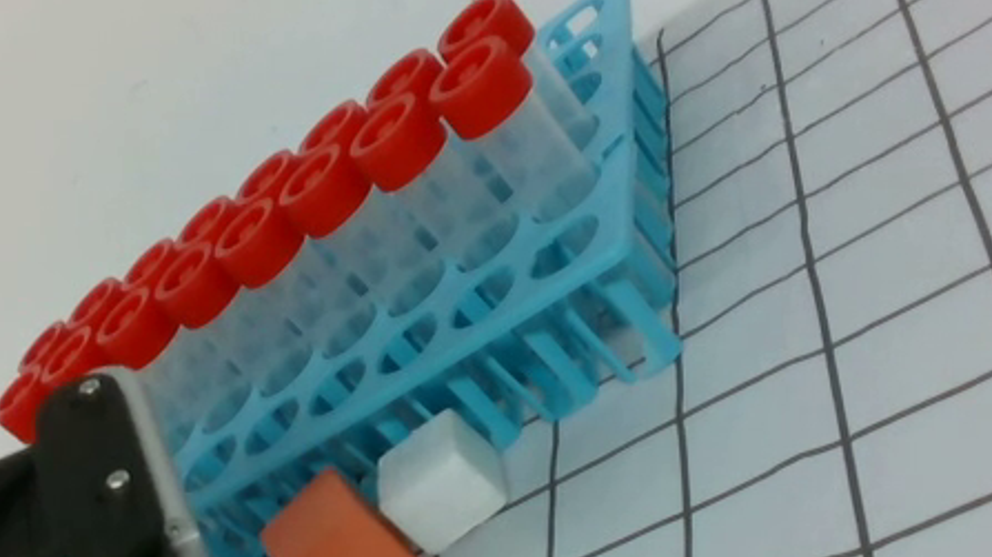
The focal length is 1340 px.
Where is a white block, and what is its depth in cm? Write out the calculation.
Position in the image: (440, 482)
Edge pixels: (394, 520), (490, 445)
Apparent size = √((490 - 394)² + (520 - 445)²) = 122 px
Real size ≈ 4.1 cm
Depth = focal length × real size / apparent size = 1340 × 4.1 / 122 = 45.0 cm
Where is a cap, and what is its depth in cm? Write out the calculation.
Position in the image: (484, 83)
Edge pixels: (444, 119), (515, 55)
Apparent size = √((515 - 444)² + (119 - 55)²) = 96 px
Real size ≈ 2.8 cm
Depth = focal length × real size / apparent size = 1340 × 2.8 / 96 = 39.1 cm
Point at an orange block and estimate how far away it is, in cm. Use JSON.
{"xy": [336, 551], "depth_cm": 43.3}
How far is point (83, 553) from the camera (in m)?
0.316
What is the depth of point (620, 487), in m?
0.402
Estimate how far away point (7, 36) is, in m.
0.640
